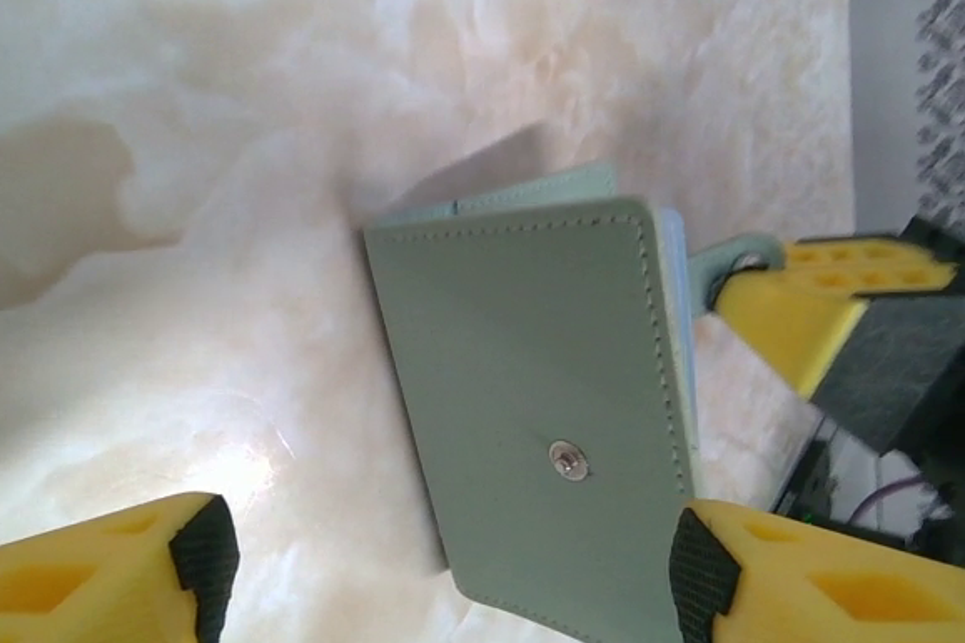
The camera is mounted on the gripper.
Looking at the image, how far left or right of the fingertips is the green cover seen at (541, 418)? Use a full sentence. The TCP must translate sideways to align with the green cover seen at (541, 418), by 0.019 m to the right.
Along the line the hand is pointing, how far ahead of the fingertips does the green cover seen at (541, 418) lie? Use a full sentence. In the pointing direction, the distance still to close between the jaws and the green cover seen at (541, 418) is 0.044 m.
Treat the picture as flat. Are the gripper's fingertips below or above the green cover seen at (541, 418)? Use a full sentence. The gripper's fingertips appear below the green cover seen at (541, 418) in the picture.
